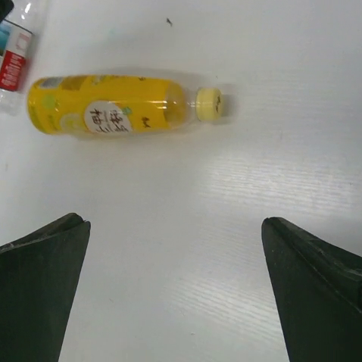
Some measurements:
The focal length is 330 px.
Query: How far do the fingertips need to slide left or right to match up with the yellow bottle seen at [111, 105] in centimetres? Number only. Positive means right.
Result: -6.5
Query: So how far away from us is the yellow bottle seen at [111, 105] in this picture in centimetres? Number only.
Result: 32.2
